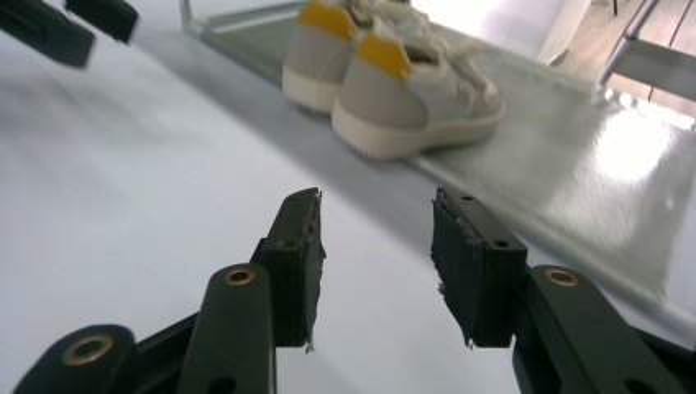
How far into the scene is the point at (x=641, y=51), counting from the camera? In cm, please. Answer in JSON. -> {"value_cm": 139.1}
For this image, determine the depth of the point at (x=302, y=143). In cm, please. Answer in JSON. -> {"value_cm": 26.2}
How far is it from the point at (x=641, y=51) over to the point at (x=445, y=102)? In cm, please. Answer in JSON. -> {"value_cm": 167.3}
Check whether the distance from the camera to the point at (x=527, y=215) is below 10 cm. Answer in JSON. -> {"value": false}
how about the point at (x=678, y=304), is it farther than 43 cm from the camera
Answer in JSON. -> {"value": false}
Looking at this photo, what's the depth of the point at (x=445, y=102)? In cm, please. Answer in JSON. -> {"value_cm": 22.9}
